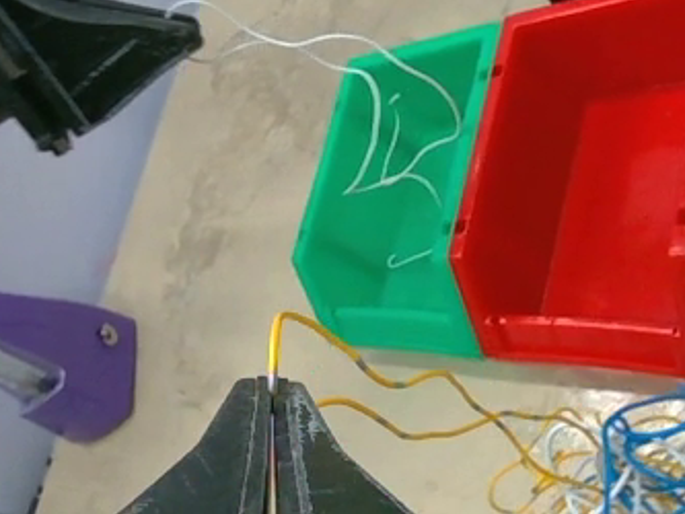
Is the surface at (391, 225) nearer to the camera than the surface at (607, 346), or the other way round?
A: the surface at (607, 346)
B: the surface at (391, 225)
A
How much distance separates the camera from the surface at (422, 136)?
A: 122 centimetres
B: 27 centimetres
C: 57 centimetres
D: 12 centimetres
C
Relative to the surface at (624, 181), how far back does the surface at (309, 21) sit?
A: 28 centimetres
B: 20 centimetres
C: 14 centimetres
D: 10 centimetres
A
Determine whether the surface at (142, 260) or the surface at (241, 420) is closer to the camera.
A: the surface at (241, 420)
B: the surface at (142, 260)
A
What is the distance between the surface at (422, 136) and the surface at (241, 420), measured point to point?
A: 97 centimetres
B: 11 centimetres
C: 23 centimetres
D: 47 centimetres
D
